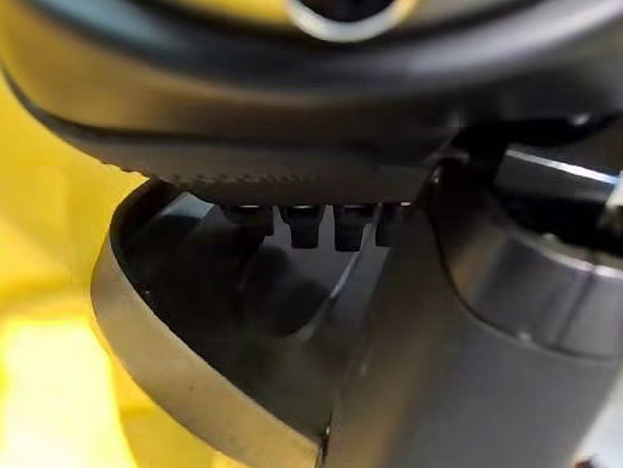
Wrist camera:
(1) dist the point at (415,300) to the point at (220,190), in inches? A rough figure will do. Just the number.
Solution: 2
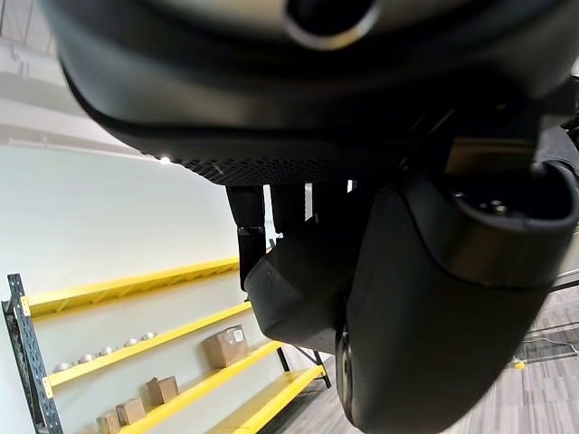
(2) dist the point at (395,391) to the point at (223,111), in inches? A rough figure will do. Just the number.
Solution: 3
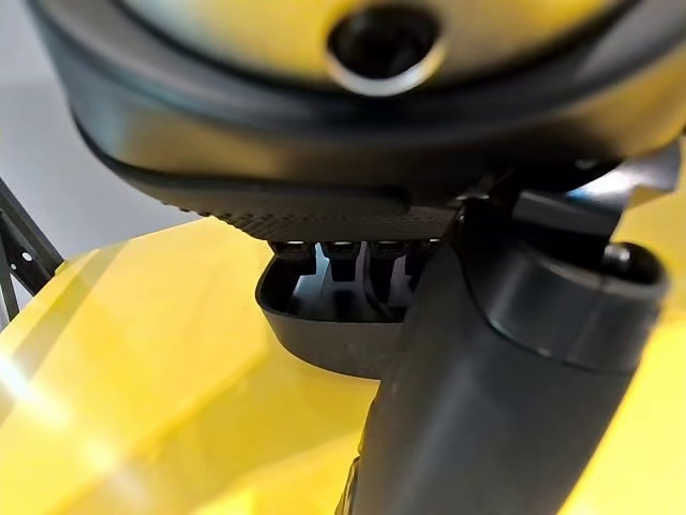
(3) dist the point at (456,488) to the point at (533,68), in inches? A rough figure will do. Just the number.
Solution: 3
